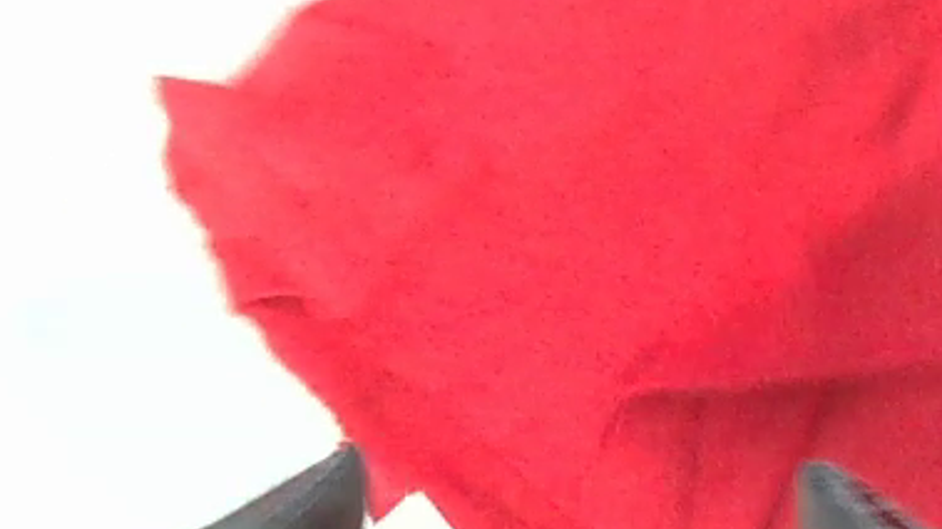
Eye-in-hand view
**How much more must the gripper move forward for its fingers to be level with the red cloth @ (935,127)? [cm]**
13.2 centimetres.

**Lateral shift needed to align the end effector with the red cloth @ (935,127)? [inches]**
Right by 3.5 inches.

